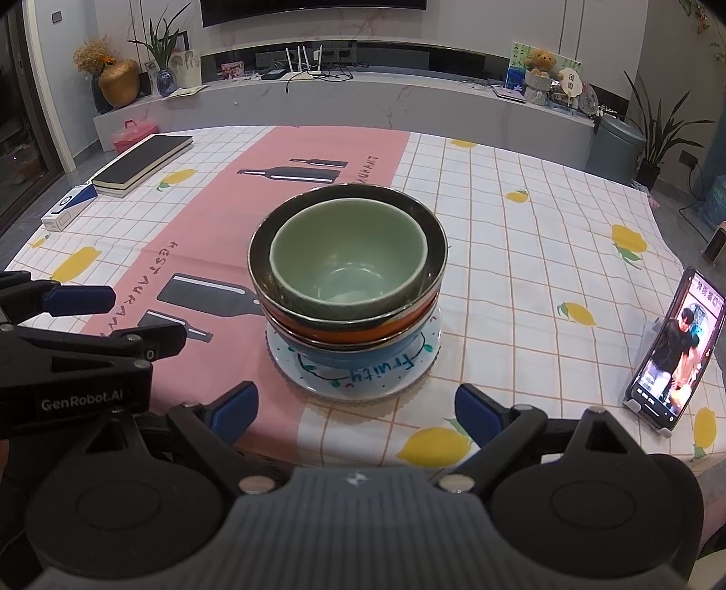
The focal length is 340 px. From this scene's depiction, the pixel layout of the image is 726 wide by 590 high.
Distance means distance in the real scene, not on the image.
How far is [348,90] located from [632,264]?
4.799ft

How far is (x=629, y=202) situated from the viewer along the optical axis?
496 mm

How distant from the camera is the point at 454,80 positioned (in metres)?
1.425

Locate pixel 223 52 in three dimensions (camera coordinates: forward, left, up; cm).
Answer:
(150.0, 80.1, 151.5)

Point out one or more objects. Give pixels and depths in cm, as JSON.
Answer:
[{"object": "round white painted plate", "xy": [363, 386], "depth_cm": 24.9}]

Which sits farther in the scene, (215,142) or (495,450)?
(215,142)

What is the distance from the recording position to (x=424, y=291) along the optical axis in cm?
18.6

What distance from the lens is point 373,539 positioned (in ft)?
0.137

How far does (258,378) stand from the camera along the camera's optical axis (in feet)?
0.917

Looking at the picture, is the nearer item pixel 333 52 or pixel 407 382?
pixel 407 382

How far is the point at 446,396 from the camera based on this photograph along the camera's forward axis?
26.8 cm

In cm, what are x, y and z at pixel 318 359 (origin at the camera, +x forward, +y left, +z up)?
(21.3, 2.5, -3.3)

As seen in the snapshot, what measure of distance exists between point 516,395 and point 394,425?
4.35 inches

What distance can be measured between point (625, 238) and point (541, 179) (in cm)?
18.7

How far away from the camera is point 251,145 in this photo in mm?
597

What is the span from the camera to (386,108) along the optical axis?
1.424 m

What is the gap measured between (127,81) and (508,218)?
2.443 meters

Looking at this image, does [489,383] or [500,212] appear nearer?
[489,383]
